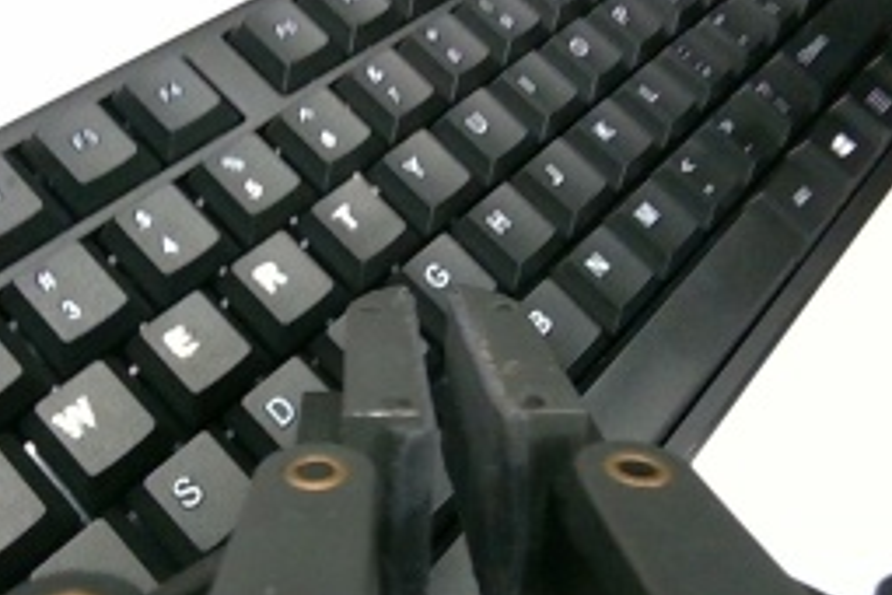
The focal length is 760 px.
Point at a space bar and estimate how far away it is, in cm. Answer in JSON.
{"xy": [641, 393], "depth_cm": 14.0}
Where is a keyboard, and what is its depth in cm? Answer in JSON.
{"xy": [585, 103], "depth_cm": 17.1}
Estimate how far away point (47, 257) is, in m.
0.125
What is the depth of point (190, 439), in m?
0.120
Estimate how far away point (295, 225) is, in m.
0.139
